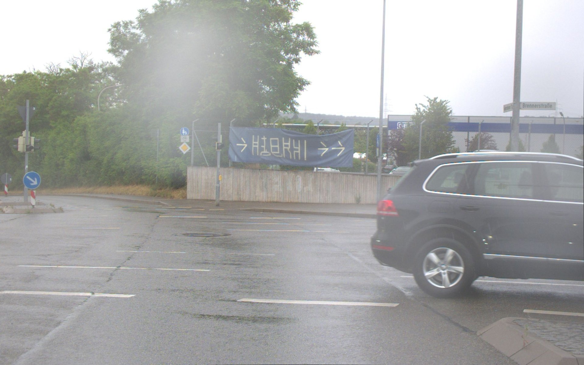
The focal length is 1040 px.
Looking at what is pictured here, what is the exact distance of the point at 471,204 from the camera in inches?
479

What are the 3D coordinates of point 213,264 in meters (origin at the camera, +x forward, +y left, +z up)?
(16.22, 1.20, -1.33)

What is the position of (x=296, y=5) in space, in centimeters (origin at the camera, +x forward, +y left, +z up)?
(5093, -31, 844)

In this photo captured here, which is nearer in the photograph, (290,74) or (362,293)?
(362,293)

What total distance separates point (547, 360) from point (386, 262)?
15.7ft

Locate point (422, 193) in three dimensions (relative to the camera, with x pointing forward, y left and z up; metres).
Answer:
(12.45, -1.58, -0.18)

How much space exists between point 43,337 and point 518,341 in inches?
162

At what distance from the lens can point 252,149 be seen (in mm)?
44853

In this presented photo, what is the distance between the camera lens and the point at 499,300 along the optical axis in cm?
1204

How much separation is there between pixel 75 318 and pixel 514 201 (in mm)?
5093

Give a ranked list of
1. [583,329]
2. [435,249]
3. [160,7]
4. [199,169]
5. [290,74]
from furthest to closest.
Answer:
[160,7] > [290,74] > [199,169] > [435,249] > [583,329]

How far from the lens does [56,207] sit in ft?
116

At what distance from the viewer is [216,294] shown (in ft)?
40.3

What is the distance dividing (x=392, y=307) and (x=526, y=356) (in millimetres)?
3280

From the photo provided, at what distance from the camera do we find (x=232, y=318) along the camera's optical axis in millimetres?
10475

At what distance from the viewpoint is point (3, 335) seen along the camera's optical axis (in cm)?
959

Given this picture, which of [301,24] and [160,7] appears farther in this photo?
[160,7]

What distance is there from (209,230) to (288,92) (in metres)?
24.8

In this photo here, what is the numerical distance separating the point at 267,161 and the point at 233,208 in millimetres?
5790

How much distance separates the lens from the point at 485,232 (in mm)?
12025

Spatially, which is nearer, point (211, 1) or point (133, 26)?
point (211, 1)

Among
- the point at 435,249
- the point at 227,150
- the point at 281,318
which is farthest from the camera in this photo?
the point at 227,150

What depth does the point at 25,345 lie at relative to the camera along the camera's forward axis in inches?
349
